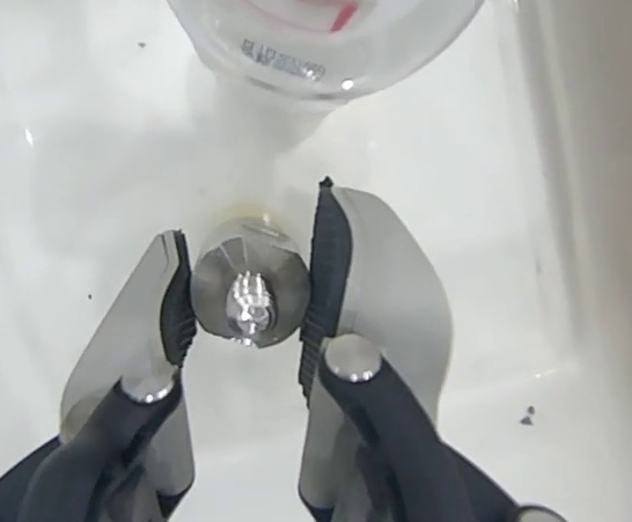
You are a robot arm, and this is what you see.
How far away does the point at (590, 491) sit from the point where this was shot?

Around 183 millimetres

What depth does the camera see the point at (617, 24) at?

Around 122 millimetres

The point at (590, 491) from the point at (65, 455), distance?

Around 170 millimetres

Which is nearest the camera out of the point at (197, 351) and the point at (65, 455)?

The point at (65, 455)

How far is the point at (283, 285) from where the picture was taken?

Around 113 millimetres

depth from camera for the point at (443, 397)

Around 175 millimetres

